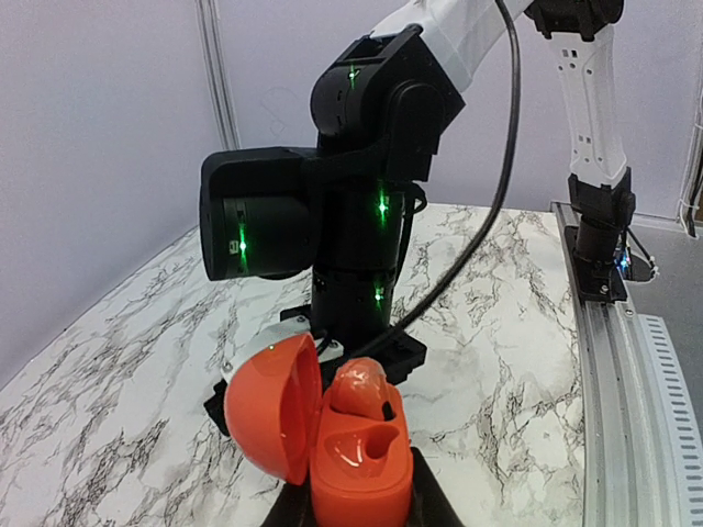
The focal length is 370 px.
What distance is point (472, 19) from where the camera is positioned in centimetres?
18.5

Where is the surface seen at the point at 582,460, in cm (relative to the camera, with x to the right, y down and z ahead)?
(18.2, 15.4, 23.6)

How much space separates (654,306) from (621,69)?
0.41 metres

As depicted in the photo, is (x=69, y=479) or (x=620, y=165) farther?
(x=620, y=165)

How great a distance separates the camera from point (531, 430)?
0.27 m

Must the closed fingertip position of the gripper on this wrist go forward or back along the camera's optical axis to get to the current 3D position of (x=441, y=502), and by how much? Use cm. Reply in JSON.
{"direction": "back", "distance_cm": 2.4}

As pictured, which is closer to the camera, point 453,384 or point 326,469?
point 326,469

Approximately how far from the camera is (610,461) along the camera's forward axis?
229mm

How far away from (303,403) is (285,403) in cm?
1.2

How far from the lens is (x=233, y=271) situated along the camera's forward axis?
0.612 feet

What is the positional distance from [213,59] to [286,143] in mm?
276

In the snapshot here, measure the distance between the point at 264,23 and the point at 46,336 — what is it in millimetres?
742

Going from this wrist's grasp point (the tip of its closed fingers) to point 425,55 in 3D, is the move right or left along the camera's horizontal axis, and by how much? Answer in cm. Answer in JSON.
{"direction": "right", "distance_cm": 3.6}

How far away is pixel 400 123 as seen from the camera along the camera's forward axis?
177mm

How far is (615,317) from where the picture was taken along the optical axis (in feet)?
1.21

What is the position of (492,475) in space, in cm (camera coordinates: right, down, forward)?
(10.4, 15.9, 24.5)

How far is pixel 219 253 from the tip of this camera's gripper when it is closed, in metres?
0.13

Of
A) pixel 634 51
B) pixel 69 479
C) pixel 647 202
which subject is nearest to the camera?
pixel 69 479

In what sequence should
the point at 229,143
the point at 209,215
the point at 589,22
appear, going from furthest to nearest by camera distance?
the point at 229,143, the point at 589,22, the point at 209,215

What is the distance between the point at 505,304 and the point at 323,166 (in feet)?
1.03

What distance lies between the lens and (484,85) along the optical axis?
0.59 metres

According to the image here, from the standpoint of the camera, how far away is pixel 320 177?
7.54 inches

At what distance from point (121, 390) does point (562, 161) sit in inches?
31.10

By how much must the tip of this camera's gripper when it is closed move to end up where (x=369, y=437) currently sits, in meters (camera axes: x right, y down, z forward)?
(0.001, -0.017, -0.019)

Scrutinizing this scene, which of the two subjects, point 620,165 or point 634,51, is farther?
point 634,51

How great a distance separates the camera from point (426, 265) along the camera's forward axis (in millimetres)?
511

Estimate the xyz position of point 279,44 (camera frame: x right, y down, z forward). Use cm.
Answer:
(-16.7, -48.1, 67.7)
